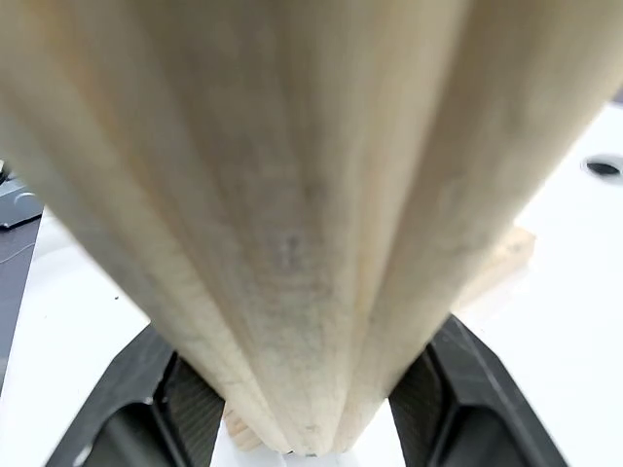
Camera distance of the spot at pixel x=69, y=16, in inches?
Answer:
Roughly 1.1 inches from the viewpoint.
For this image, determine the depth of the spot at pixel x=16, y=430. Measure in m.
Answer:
I'd say 0.202 metres.
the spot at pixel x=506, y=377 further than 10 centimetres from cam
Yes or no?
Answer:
no
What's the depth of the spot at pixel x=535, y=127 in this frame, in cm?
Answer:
Maybe 3.8 centimetres.
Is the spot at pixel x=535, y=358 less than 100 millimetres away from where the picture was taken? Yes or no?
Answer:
no
